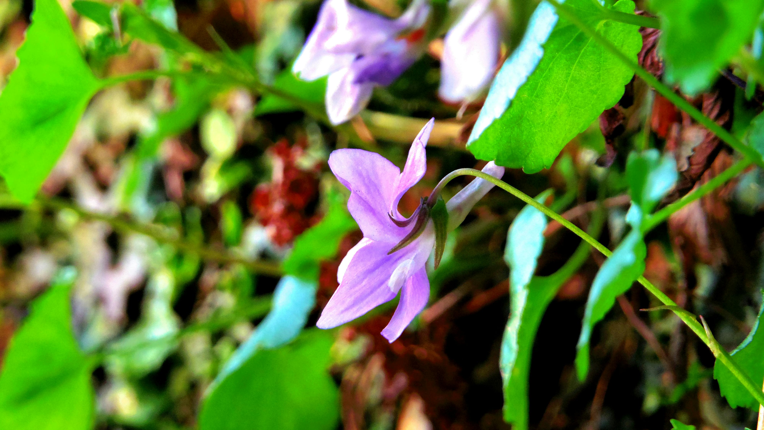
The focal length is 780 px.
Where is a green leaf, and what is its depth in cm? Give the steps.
Location: (633, 246)
Endpoints: (580, 379), (660, 156)
Apparent span = √((660 − 580)² + (379 − 156)²) = 237 px
Physical span ≈ 1.9 cm
Distance = focal length × physical span / apparent span = 780 × 1.9 / 237 = 6.3 cm
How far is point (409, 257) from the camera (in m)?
0.08
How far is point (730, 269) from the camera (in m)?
0.10
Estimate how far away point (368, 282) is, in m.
0.07
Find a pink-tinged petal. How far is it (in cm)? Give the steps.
Location: (374, 278)
Endpoints: (316, 324), (433, 234)
Apparent span = √((433 − 316)² + (324 − 234)²) = 148 px
Physical span ≈ 1.4 cm
Distance = focal length × physical span / apparent span = 780 × 1.4 / 148 = 7.4 cm
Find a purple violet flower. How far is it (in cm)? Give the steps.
Location: (384, 235)
Endpoints: (382, 334), (431, 120)
Apparent span = √((431 − 382)² + (334 − 120)²) = 220 px
Physical span ≈ 2.0 cm
Distance = focal length × physical span / apparent span = 780 × 2.0 / 220 = 7.1 cm
